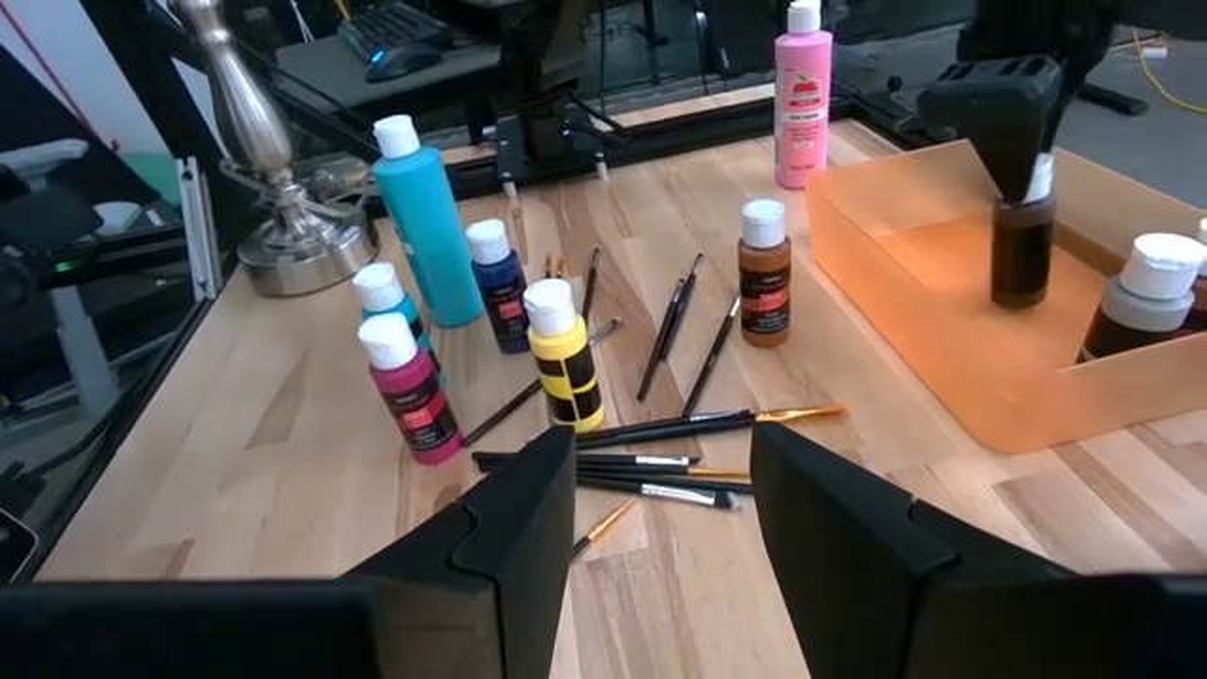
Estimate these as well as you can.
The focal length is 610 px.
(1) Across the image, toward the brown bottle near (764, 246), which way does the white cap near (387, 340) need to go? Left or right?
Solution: right
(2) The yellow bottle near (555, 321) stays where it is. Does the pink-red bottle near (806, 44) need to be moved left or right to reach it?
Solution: left
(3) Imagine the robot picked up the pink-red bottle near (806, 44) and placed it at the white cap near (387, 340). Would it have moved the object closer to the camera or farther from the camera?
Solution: closer
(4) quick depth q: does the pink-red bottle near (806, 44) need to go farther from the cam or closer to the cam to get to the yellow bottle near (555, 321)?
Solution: closer
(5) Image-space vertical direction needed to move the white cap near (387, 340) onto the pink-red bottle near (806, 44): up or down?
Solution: up
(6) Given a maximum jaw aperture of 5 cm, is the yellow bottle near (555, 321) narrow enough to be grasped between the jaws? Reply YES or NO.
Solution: YES
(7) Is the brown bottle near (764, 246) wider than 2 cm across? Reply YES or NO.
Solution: YES
